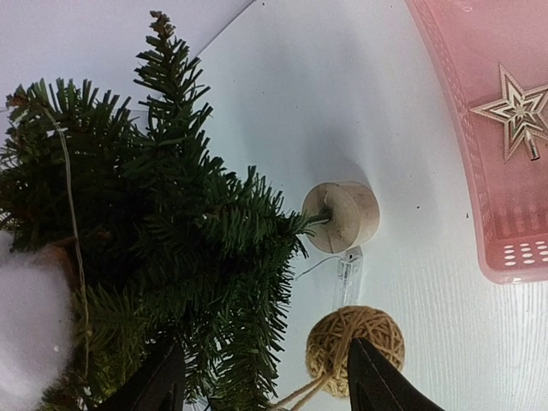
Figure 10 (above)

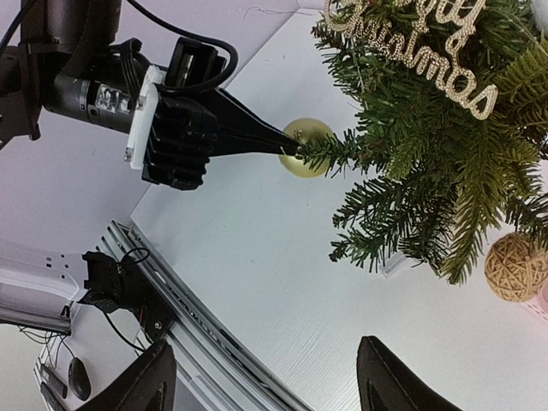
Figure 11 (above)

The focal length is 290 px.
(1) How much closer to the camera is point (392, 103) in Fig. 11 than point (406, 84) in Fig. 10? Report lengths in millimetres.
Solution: 137 millimeters.
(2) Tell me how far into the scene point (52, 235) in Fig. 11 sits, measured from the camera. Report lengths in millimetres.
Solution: 513 millimeters.
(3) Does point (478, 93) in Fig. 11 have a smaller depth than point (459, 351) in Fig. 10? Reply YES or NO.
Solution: YES.
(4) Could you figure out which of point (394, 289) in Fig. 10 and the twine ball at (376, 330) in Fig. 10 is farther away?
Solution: Point (394, 289) in Fig. 10.
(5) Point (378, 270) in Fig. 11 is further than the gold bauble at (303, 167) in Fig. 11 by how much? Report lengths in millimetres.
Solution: 139 millimeters.
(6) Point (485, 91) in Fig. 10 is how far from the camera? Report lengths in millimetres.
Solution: 209 millimeters.
